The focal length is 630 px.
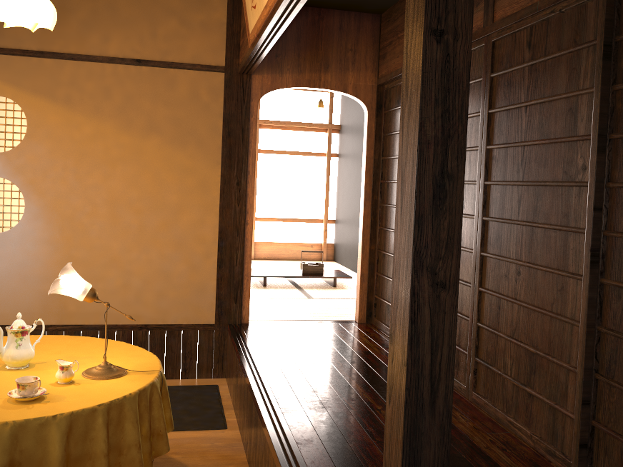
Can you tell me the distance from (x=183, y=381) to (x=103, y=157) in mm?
1852

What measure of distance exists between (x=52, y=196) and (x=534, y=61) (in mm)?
3545

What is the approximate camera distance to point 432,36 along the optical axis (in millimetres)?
1233

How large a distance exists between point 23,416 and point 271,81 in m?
3.37

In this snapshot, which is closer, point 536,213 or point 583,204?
point 583,204

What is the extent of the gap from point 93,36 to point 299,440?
343cm

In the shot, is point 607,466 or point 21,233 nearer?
point 607,466

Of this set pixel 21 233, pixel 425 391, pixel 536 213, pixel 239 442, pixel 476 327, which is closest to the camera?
pixel 425 391

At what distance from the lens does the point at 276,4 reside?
3.08 m

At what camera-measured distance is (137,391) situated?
106 inches

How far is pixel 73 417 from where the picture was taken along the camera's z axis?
7.97 ft

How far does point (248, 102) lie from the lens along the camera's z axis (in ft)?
16.4

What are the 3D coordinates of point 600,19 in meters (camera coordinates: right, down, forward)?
(1.15, -0.85, 2.48)

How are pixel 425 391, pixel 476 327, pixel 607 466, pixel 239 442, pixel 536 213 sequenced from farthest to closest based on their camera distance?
pixel 239 442 > pixel 476 327 > pixel 536 213 > pixel 607 466 > pixel 425 391

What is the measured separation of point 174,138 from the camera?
16.1 feet

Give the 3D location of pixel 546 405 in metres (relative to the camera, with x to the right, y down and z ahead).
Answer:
(1.05, 0.77, 2.84)

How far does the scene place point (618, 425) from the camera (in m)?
2.46

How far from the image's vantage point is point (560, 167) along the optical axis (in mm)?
2764

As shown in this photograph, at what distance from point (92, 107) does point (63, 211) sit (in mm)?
815

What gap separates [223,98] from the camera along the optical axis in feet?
16.3

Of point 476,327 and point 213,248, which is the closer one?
point 476,327

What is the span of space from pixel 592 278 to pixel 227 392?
3.05 meters

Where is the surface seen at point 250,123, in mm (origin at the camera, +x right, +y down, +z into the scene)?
(-488, -883, 5033)
